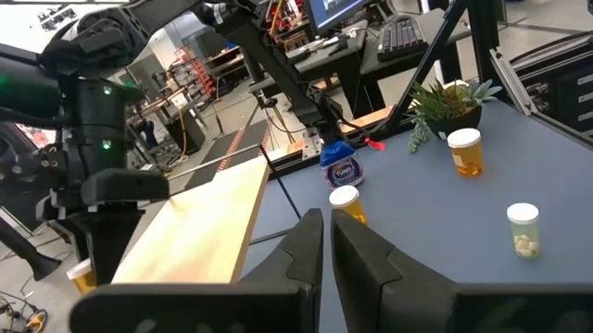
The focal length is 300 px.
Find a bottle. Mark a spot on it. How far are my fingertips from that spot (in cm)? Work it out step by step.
Where the fingertips would meet: at (327, 221), depth ≈ 11.0 cm
Bottle: at (340, 163), depth ≈ 55.8 cm
Ahead = object depth − fingertip depth = 55.8 − 11.0 = 44.8 cm
Right of the fingertips ≈ 6.6 cm
Down from the fingertips ≈ -3.1 cm
Total distance = √(ahead² + right² + down²) = √(44.8² + 6.6² + (-3.1)²) = 45.4 cm
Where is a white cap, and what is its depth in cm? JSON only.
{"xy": [464, 138], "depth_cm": 45.5}
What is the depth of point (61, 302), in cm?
234.1
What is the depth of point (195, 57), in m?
4.08
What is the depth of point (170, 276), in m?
0.33
